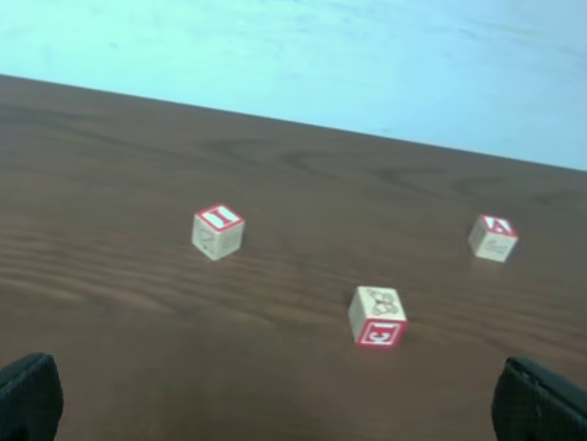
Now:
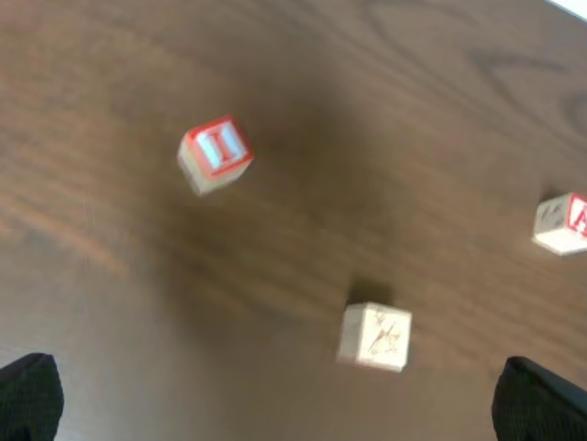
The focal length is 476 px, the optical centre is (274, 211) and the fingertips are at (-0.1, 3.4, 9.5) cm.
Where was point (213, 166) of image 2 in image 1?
[218, 227]
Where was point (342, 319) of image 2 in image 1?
[348, 318]
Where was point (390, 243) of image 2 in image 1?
[365, 272]
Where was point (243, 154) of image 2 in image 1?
[236, 219]
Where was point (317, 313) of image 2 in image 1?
[326, 318]
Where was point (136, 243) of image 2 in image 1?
[174, 293]
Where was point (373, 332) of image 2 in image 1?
[370, 302]
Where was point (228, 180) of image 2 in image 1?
[231, 250]
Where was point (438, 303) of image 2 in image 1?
[422, 302]
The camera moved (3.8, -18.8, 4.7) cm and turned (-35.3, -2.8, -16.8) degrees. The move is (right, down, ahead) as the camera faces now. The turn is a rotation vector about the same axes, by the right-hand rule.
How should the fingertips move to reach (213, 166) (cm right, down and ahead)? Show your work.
Match in image 1: (218, 227)
Lens distortion: small
With the camera's turn undone = (218, 227) rotated by (35.3, 2.8, 16.8) degrees = (280, -115)
Parallax in y = -115 − 166 = -281 px
Pixels from centre = -115 − 211 = -326 px
Depth = (focal length × move down − pixels from centre × move ahead) / parallax = (476 × (-18.8) − (-326) × 4.7) / (-281) = (-8948.8 − (-1532.2)) / (-281) = -7416.6 / (-281) = 26.4 cm
Right of the camera = (x − centre x) × depth / focal length = (213 − 274) × 26.4 / 476 = -3.4 cm
Down from the camera = (y − centre y) × depth / focal length = (166 − 211) × 26.4 / 476 = -2.5 cm
From the fingertips = (right, down, depth) − fingertips = (-3.4, -2.5, 26.4) − (-0.1, 3.4, 9.5) = (-3.3, -5.9, 16.9) cm
If I closed now, would that point be between the fingertips? no
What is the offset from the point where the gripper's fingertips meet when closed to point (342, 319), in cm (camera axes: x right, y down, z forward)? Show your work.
Match in image 1: (348, 318)
Lens distortion: small
With the camera's turn undone = (348, 318) rotated by (35.3, 2.8, 16.8) degrees = (386, 39)
Parallax in y = 39 − 319 = -280 px
Pixels from centre = 39 − 211 = -172 px
Depth = (focal length × move down − pixels from centre × move ahead) / parallax = (476 × (-18.8) − (-172) × 4.7) / (-280) = (-8948.8 − (-808.4)) / (-280) = -8140.4 / (-280) = 29.1 cm
Right of the camera = (x − centre x) × depth / focal length = (342 − 274) × 29.1 / 476 = 4.2 cm
Down from the camera = (y − centre y) × depth / focal length = (319 − 211) × 29.1 / 476 = 6.6 cm
From the fingertips = (right, down, depth) − fingertips = (4.2, 6.6, 29.1) − (-0.1, 3.4, 9.5) = (4.3, 3.2, 19.6) cm
If I closed now, would that point be between the fingertips? no
